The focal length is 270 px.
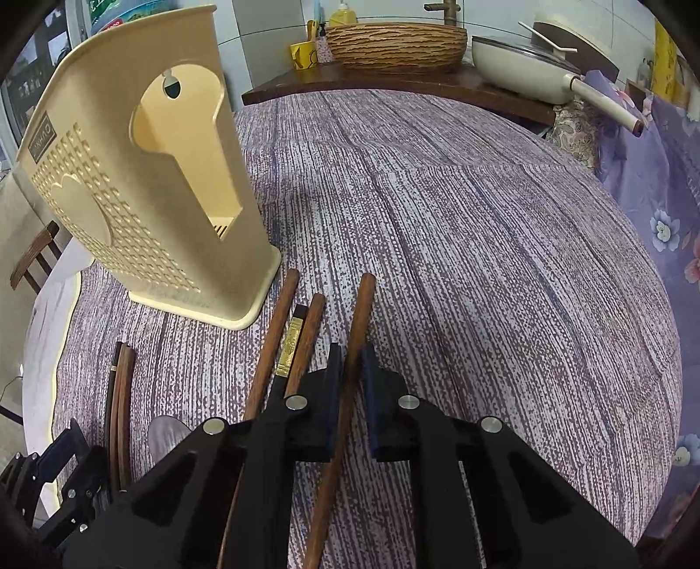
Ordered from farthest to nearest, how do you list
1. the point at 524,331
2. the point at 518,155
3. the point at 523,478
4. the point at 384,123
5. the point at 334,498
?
the point at 384,123 > the point at 518,155 > the point at 524,331 > the point at 334,498 > the point at 523,478

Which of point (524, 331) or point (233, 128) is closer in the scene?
point (233, 128)

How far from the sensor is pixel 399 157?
0.757 feet

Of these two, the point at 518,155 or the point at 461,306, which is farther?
the point at 518,155

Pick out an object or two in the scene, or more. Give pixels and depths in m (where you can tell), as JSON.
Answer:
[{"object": "woven bowl", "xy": [396, 41]}, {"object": "wooden shelf", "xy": [394, 83], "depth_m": 0.453}, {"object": "brown chopstick", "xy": [357, 332], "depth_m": 0.133}, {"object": "white pan", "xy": [525, 56]}]

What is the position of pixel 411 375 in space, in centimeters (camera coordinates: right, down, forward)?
(2.9, 4.4, 12.0)

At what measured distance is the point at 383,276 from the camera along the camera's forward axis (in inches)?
6.08

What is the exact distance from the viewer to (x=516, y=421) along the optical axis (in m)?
0.098

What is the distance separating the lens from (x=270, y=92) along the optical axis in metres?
0.545

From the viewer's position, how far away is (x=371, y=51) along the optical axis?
43.8 centimetres

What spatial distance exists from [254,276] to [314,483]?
112mm

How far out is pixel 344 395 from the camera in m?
0.116

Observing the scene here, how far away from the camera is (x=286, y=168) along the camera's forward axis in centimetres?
23.6

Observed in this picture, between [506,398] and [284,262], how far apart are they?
15.1cm

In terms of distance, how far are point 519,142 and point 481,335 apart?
0.284m

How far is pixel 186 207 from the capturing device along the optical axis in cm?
8.5

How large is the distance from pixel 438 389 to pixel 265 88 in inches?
30.34

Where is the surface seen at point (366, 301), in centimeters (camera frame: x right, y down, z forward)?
(0.8, 1.0, 14.4)
